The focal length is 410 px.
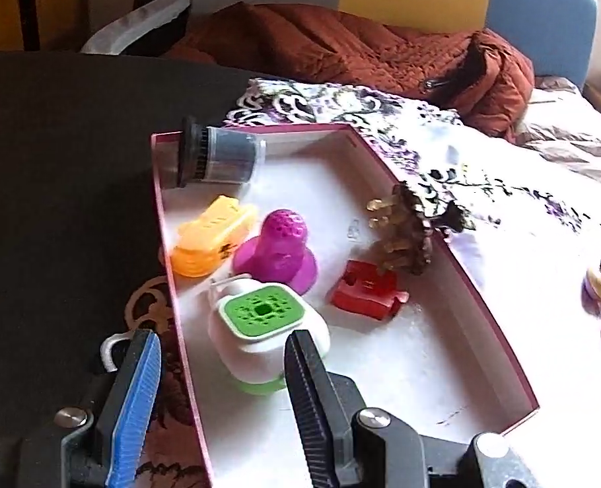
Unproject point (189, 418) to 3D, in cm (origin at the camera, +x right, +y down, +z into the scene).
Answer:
(-5.5, 9.1, 19.2)

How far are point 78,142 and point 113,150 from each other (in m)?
0.043

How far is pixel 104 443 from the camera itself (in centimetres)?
6.6

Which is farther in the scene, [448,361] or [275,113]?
[275,113]

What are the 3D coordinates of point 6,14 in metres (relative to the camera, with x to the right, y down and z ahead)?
(-0.760, -0.631, 0.747)

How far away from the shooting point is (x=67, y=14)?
1.017 metres

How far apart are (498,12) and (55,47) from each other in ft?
4.278

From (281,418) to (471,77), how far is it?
737mm

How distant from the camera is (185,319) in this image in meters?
0.233

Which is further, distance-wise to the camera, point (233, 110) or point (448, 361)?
point (233, 110)

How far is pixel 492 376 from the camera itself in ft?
0.777

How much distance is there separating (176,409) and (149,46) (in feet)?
2.977

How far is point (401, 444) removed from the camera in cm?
7.3

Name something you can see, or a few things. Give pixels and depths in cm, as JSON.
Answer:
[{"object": "magenta cone", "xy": [277, 249], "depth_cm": 24.8}, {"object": "red block", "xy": [366, 290], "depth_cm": 25.6}, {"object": "white-and-green container", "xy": [264, 333], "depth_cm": 18.1}, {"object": "dark cylinder", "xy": [221, 160], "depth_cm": 29.8}, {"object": "floral cloth", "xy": [528, 199], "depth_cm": 42.8}, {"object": "pink-rimmed tray", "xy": [482, 300], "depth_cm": 25.0}]

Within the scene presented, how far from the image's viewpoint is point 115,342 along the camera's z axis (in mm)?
210

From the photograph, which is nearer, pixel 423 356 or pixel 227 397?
pixel 227 397

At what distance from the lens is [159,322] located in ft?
0.758

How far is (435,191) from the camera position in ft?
1.303
